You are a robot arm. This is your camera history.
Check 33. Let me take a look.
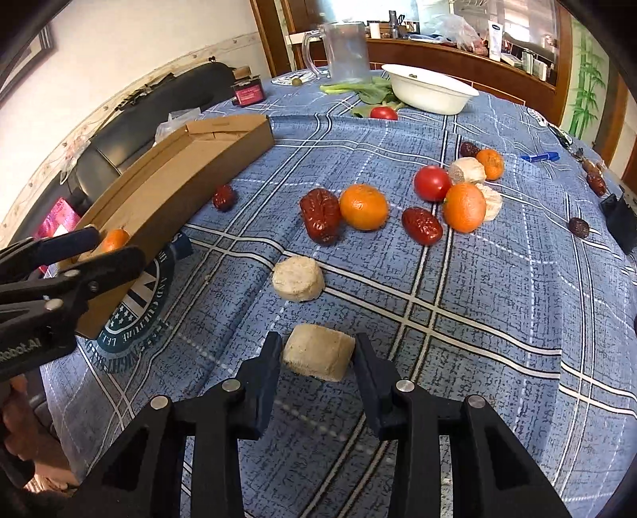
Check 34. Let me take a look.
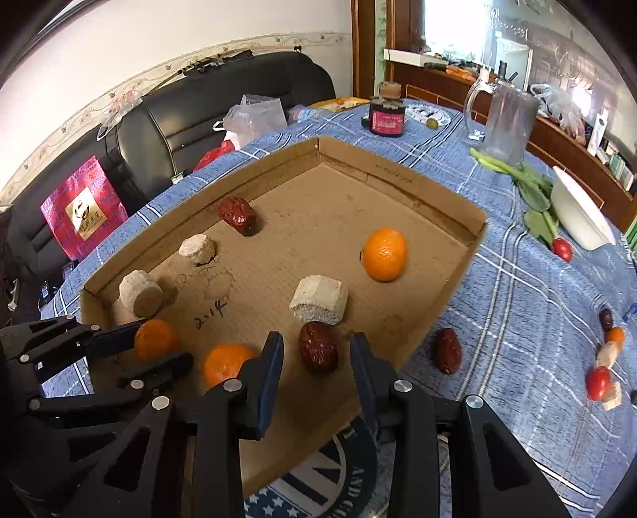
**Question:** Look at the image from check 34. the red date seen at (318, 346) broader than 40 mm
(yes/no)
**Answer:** No

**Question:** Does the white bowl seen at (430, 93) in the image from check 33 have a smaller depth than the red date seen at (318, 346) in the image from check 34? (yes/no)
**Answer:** No

